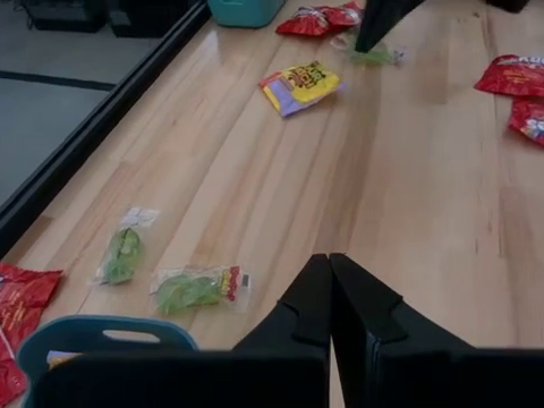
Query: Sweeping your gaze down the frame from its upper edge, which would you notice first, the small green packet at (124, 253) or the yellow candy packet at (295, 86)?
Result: The yellow candy packet
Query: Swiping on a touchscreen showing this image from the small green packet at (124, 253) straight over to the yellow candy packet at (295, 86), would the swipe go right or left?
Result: Right
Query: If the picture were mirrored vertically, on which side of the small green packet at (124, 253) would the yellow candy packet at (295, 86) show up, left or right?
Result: Right
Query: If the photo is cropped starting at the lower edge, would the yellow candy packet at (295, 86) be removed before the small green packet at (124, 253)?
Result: No
